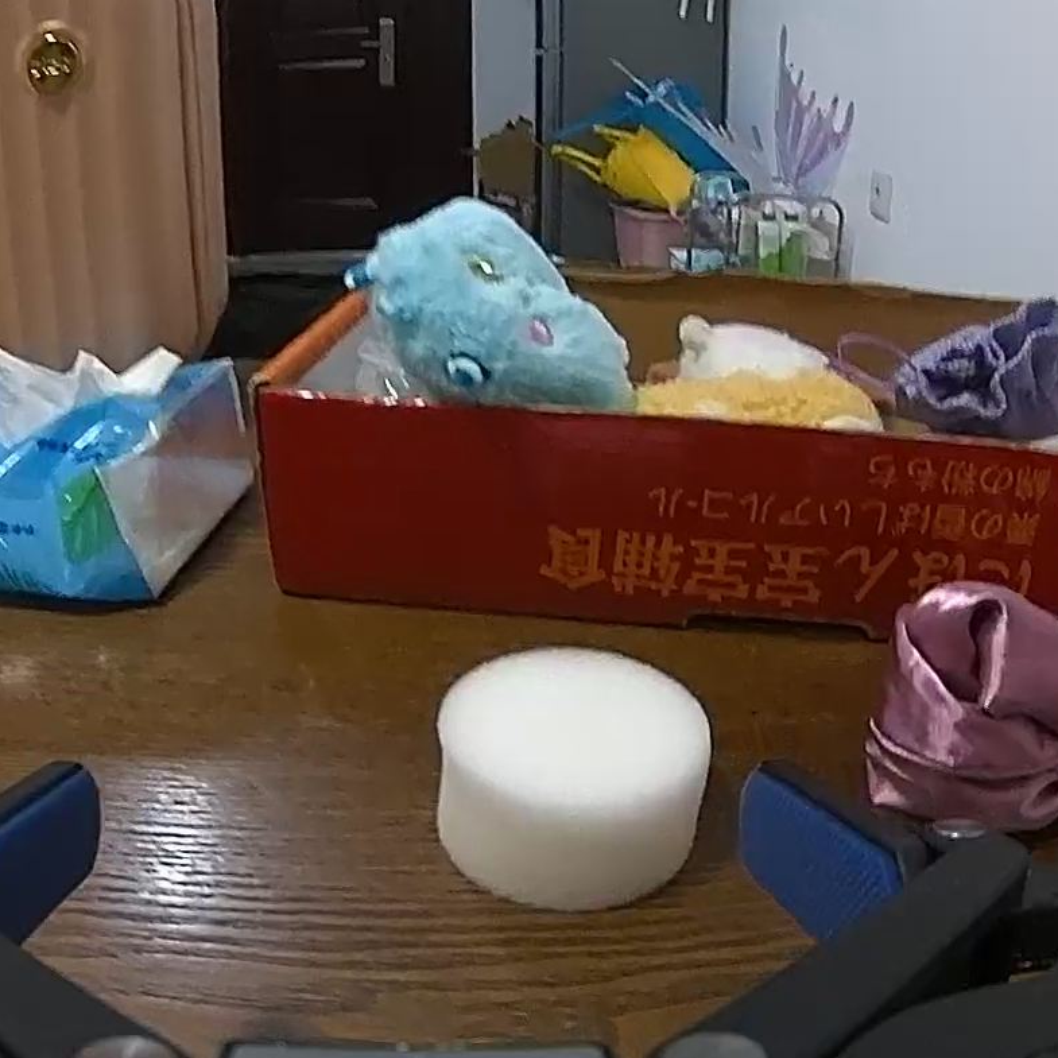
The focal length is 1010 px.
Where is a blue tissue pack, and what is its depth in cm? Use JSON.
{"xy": [117, 489], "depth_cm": 31.6}
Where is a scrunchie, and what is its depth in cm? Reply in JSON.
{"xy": [1008, 714], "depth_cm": 19.2}
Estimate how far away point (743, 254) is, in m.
1.896
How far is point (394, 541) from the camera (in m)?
0.313
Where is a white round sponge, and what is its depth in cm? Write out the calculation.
Location: (574, 756)
Edge pixels: (442, 780), (705, 780)
Span in pixels = 705 - 442 = 263 px
True span ≈ 5.6 cm
Depth = focal length * true span / span in pixels = 1010 * 5.6 / 263 = 21.5 cm
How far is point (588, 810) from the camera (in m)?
0.196
